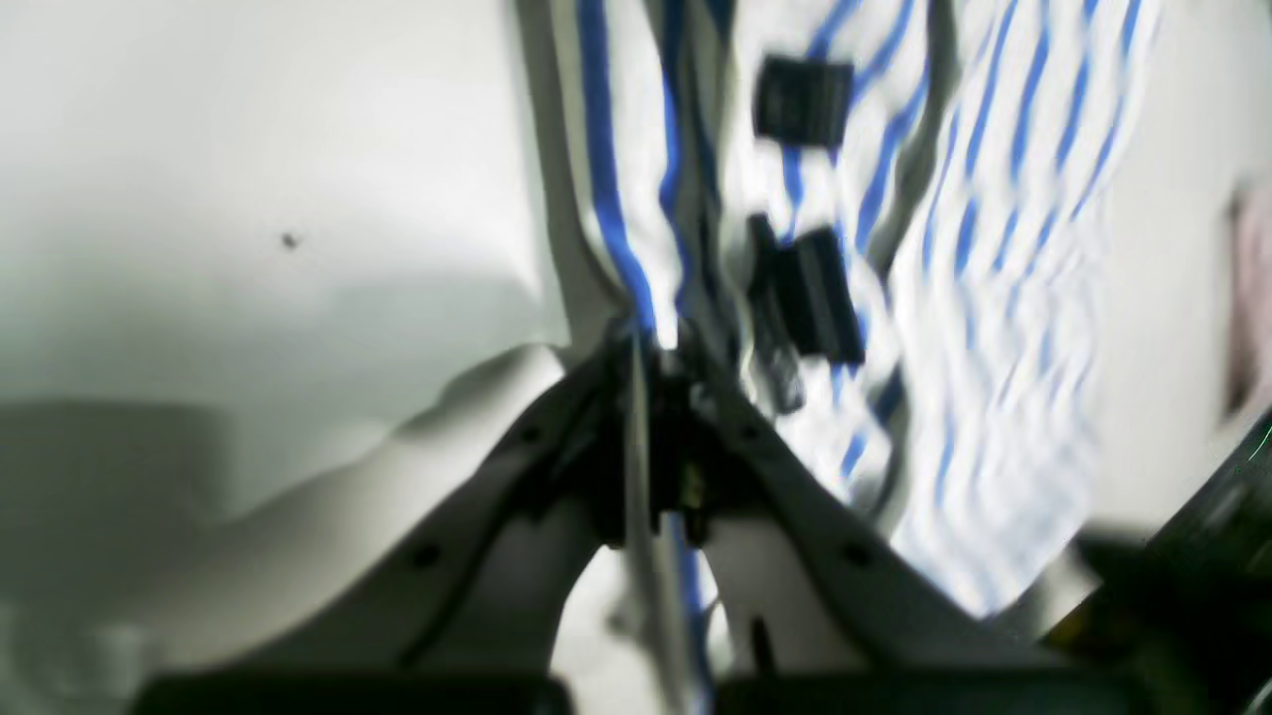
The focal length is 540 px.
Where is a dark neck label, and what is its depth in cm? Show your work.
Pixel: (805, 99)
Opposite edges: (796, 146), (807, 59)
Apparent size = sqrt((807 - 796)**2 + (146 - 59)**2) = 88 px
Real size ~ 2.2 cm
Distance from the camera = focal length * real size / apparent size = 540 * 2.2 / 88 = 13.5 cm
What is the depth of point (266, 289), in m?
0.101
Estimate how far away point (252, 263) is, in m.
0.099
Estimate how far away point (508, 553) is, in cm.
6.7
